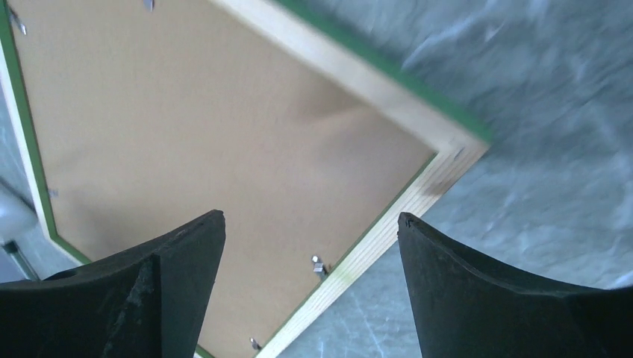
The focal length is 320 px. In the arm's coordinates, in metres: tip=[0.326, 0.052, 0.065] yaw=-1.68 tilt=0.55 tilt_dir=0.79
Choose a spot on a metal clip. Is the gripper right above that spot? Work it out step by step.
Metal clip: pixel (319, 268)
Spot straight below the gripper: (350, 168)
Offset right in the image ≈ -0.020 m
Offset up in the image ≈ -0.089 m
Image right, in the arm's axes = (cos(yaw), sin(yaw)) = (cos(-1.68), sin(-1.68)) = (-0.109, -0.994)
Image up, in the arm's axes = (-sin(yaw), cos(yaw)) = (0.994, -0.109)
Move = offset right × image right + offset up × image up = -0.020 × (-0.109, -0.994) + (-0.089) × (0.994, -0.109) = (-0.086, 0.030) m
Goal = tip + move = (0.326, 0.052) + (-0.086, 0.030) = (0.240, 0.082) m
Length of the move = √((-0.086)² + 0.030²) = 0.091 m
Lined up (within 0.02 m)? 0.091 ≥ 0.02, so no
